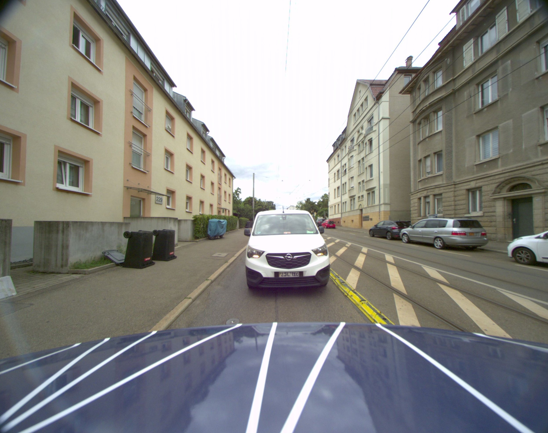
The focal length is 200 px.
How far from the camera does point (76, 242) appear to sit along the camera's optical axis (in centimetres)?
505

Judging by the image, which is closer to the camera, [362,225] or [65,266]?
[65,266]

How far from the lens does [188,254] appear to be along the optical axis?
8.55 meters

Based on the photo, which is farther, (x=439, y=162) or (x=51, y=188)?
(x=439, y=162)

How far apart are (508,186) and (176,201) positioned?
66.1 feet

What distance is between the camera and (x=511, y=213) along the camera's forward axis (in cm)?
1072

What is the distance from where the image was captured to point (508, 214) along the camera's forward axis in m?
10.7

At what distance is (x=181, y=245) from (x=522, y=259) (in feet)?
45.5

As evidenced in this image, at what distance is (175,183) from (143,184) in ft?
11.7

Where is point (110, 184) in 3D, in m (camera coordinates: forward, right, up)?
(8.98, -7.22, 1.38)

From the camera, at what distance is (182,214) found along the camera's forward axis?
15725mm

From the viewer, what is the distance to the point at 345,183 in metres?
35.1

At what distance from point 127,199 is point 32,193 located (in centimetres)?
383

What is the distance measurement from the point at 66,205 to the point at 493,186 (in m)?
20.3

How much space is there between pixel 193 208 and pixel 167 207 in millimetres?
3401

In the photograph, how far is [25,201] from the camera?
235 inches

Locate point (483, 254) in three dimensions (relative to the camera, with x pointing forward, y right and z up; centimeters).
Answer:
(923, 979, -177)

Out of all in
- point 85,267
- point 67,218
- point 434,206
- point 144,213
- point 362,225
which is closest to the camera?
point 85,267

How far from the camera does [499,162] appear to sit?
11163 mm

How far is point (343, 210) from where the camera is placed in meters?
36.0

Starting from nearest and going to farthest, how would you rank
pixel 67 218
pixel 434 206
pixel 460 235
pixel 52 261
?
pixel 52 261 < pixel 67 218 < pixel 460 235 < pixel 434 206

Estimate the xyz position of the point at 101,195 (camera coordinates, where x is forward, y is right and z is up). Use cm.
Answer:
(852, -725, 85)

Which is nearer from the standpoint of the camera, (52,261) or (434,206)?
(52,261)
